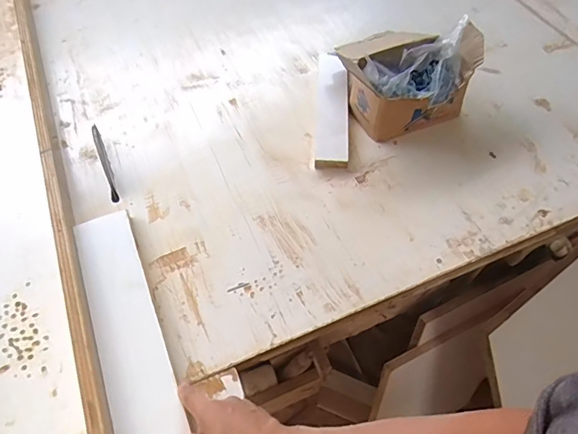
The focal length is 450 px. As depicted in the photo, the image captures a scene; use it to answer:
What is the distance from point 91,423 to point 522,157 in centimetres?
67.4

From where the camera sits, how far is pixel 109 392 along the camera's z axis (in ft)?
1.588

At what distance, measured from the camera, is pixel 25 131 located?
0.716 m

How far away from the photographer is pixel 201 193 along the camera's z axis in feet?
2.161

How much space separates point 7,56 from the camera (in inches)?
32.13

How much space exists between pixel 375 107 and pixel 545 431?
0.470m

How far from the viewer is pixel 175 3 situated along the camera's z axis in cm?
95.2

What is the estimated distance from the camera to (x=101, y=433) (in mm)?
442

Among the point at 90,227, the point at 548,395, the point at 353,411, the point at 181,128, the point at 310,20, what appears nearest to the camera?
the point at 548,395

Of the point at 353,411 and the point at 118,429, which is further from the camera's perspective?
the point at 353,411

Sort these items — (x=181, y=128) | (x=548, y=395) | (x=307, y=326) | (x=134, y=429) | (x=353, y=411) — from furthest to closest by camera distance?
(x=353, y=411)
(x=181, y=128)
(x=307, y=326)
(x=134, y=429)
(x=548, y=395)

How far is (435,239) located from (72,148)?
22.72 inches

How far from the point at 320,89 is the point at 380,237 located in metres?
0.305

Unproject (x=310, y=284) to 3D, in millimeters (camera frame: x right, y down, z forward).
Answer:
(27, 86, 570)

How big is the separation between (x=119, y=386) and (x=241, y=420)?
164mm

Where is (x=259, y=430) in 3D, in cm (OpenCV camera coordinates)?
(-2.6, 18.9, 39.7)

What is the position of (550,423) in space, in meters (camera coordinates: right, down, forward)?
(0.182, 0.144, 0.312)

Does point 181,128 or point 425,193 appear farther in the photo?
point 181,128

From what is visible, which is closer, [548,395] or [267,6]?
[548,395]

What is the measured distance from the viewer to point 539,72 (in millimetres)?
787

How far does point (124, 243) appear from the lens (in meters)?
0.585

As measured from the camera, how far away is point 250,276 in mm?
577

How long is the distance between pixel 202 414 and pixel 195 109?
0.502 m
